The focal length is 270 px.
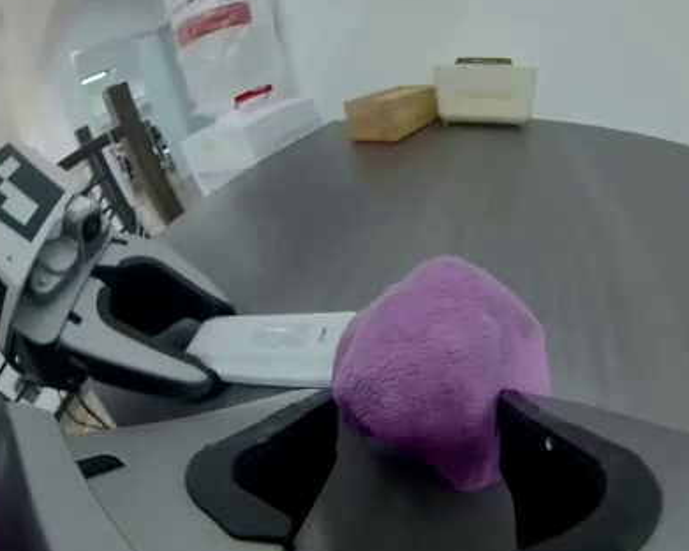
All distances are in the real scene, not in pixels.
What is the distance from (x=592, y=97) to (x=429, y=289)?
0.71 meters

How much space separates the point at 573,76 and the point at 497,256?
1.918 feet

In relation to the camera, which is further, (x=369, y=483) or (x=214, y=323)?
(x=214, y=323)

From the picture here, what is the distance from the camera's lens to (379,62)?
1.861 feet

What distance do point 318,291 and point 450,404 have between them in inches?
6.31

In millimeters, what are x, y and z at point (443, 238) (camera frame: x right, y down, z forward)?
(89, -34, 228)

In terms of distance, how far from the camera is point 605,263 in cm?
15.1

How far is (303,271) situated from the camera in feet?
0.80

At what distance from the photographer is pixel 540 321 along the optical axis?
0.14 metres

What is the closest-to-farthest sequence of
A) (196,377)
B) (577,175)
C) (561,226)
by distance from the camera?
(196,377) → (561,226) → (577,175)

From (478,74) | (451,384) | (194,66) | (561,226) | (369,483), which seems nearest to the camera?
(451,384)

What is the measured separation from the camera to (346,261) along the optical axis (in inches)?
9.46

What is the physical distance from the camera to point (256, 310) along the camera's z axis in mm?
225

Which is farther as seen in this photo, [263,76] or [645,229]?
[263,76]

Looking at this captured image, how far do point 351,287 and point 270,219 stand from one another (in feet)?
0.60

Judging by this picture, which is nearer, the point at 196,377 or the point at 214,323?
the point at 196,377

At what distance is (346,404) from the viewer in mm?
84

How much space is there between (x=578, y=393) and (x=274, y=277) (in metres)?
0.25

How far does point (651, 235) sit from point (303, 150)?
0.61 meters

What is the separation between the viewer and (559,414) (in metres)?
0.05

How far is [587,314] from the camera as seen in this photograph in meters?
0.13

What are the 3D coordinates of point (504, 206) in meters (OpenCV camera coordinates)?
(0.167, -0.074, 0.240)

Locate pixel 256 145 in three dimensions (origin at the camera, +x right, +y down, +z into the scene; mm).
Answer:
(-214, -297, 587)
